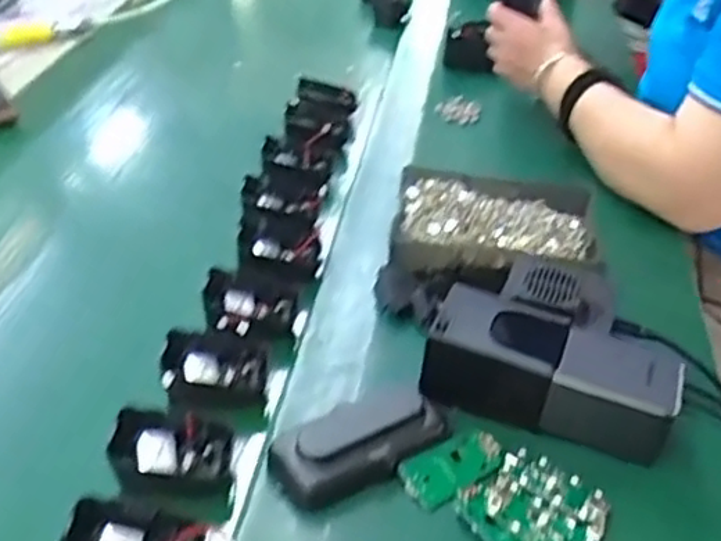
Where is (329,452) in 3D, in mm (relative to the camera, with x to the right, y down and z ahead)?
(-18, 105, 465)

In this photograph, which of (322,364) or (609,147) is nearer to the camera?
(322,364)

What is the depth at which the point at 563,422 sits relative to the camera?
0.514m

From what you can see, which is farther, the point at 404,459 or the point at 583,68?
the point at 583,68

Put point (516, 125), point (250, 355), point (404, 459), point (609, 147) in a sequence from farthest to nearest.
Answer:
point (516, 125) → point (609, 147) → point (250, 355) → point (404, 459)

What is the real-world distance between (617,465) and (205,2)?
106.4cm

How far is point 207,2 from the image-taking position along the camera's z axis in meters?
1.306

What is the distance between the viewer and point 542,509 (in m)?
0.455

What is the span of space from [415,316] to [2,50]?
673 mm

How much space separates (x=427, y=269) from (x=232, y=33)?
89.4cm

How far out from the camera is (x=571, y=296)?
0.537 meters

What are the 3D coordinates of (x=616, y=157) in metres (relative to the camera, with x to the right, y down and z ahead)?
(0.234, -0.103, 0.726)

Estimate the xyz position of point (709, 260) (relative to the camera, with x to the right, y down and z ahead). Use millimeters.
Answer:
(340, -10, 770)

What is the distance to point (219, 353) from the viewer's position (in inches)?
21.45

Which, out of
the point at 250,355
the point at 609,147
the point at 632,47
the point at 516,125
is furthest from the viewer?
the point at 632,47

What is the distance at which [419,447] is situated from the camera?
19.13 inches

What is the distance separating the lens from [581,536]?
1.457 feet

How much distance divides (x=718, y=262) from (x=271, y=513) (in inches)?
20.63

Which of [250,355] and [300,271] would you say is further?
[300,271]

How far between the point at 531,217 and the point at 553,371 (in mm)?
206

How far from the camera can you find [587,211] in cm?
67.2

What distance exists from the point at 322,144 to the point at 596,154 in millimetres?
263

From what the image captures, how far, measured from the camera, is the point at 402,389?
0.524m
